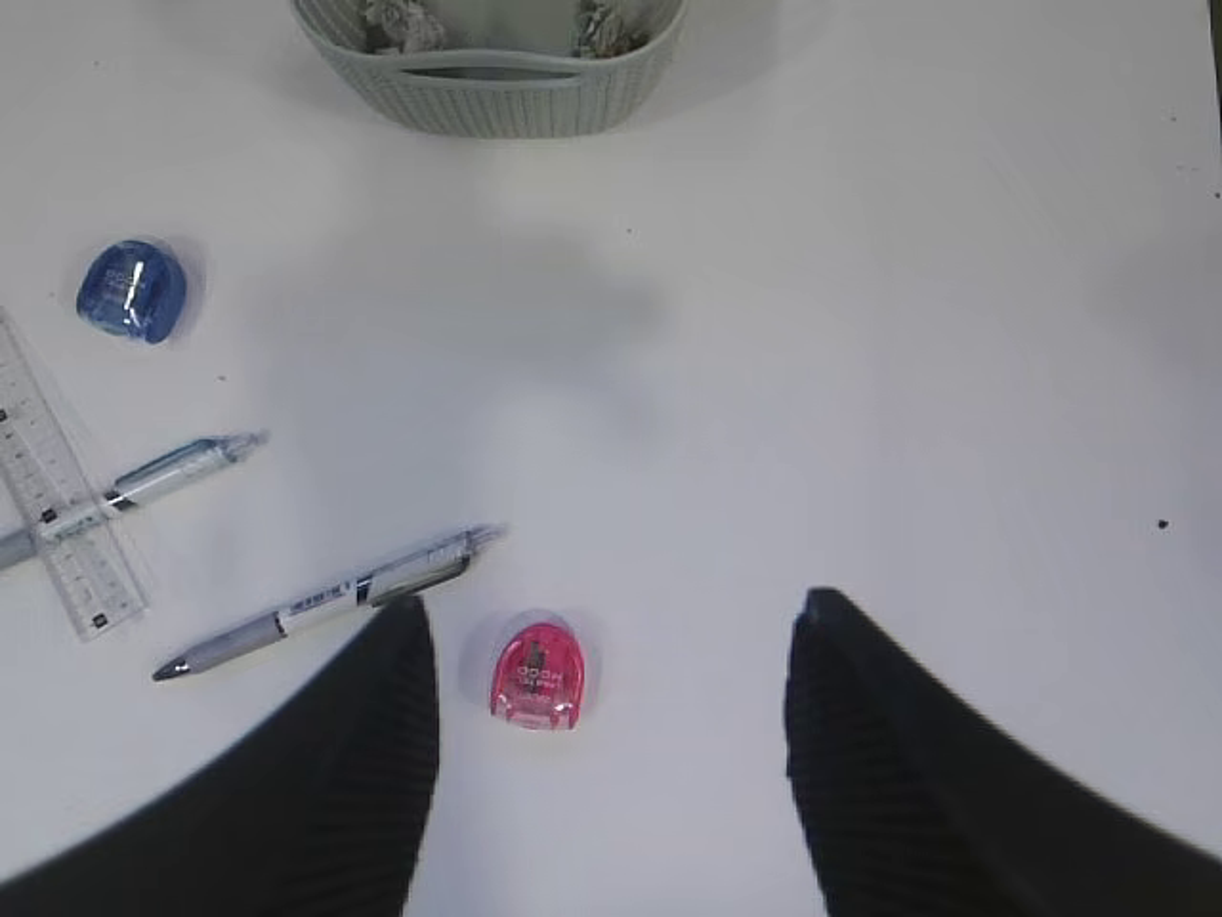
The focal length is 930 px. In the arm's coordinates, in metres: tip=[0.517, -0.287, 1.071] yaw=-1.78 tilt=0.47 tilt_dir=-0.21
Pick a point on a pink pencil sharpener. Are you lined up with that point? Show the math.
Pink pencil sharpener: pixel (541, 667)
Going straight down, the gripper lands at: (591, 507)
Offset right in the picture: about -0.020 m
Offset up in the picture: about -0.063 m
Picture right, in the arm's axes = (cos(yaw), sin(yaw)) = (cos(-1.78), sin(-1.78)) = (-0.208, -0.978)
Picture up, in the arm's axes = (-sin(yaw), cos(yaw)) = (0.978, -0.208)
Move = offset right * picture right + offset up * picture up = -0.020 * (-0.208, -0.978) + (-0.063) * (0.978, -0.208) = (-0.057, 0.033) m
Goal = tip + move = (0.517, -0.287) + (-0.057, 0.033) = (0.460, -0.254) m
Length of the move = sqrt((-0.057)^2 + 0.033^2) = 0.066 m
Lined up (within 0.02 m)? 0.066 >= 0.02, so no
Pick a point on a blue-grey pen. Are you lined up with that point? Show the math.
Blue-grey pen: pixel (443, 562)
Going straight down, the gripper lands at: (591, 507)
Offset right in the picture: about -0.062 m
Offset up in the picture: about -0.021 m
Picture right, in the arm's axes = (cos(yaw), sin(yaw)) = (cos(-1.78), sin(-1.78)) = (-0.208, -0.978)
Picture up, in the arm's axes = (-sin(yaw), cos(yaw)) = (0.978, -0.208)
Move = offset right * picture right + offset up * picture up = -0.062 * (-0.208, -0.978) + (-0.021) * (0.978, -0.208) = (-0.008, 0.065) m
Goal = tip + move = (0.517, -0.287) + (-0.008, 0.065) = (0.509, -0.222) m
Length of the move = sqrt((-0.008)^2 + 0.065^2) = 0.065 m
Lined up (within 0.02 m)? 0.065 >= 0.02, so no
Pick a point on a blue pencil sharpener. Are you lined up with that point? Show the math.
Blue pencil sharpener: pixel (134, 291)
Going straight down, the gripper lands at: (591, 507)
Offset right in the picture: about -0.190 m
Offset up in the picture: about 0.092 m
Picture right, in the arm's axes = (cos(yaw), sin(yaw)) = (cos(-1.78), sin(-1.78)) = (-0.208, -0.978)
Picture up, in the arm's axes = (-sin(yaw), cos(yaw)) = (0.978, -0.208)
Move = offset right * picture right + offset up * picture up = -0.190 * (-0.208, -0.978) + 0.092 * (0.978, -0.208) = (0.129, 0.167) m
Goal = tip + move = (0.517, -0.287) + (0.129, 0.167) = (0.646, -0.120) m
Length of the move = sqrt(0.129^2 + 0.167^2) = 0.211 m
Lined up (within 0.02 m)? 0.211 >= 0.02, so no
